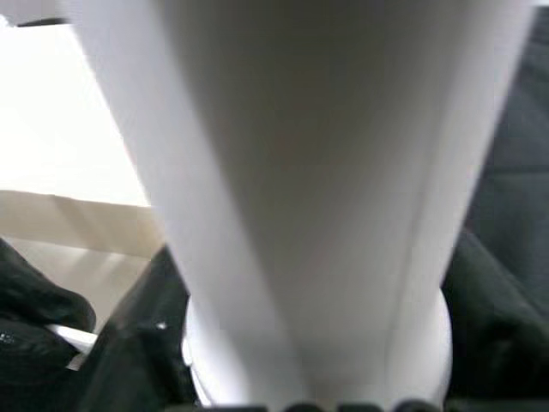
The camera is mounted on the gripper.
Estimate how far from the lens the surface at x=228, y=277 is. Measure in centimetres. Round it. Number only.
6

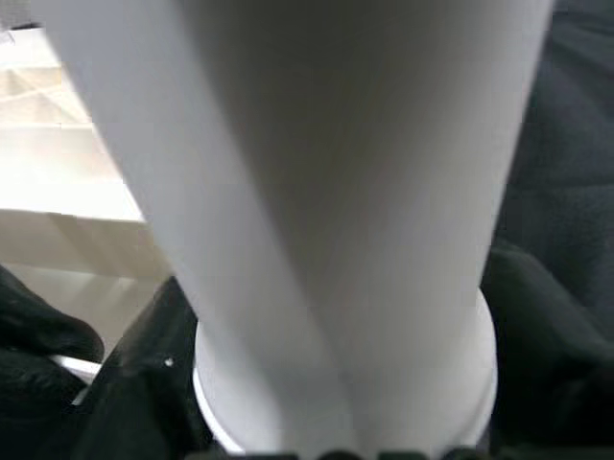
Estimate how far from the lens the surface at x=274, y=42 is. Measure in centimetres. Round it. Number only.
4

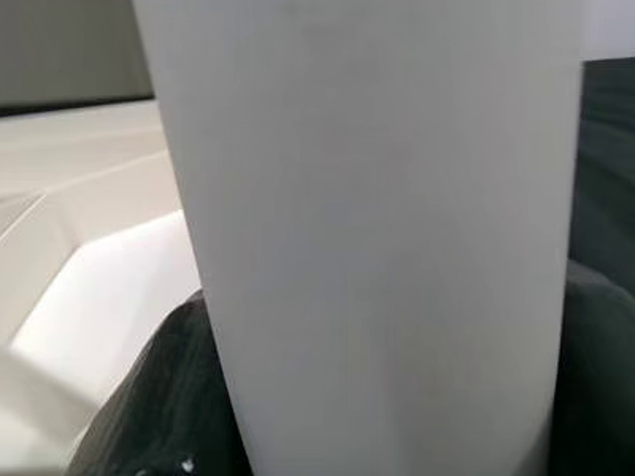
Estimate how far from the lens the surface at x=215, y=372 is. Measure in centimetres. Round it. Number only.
7

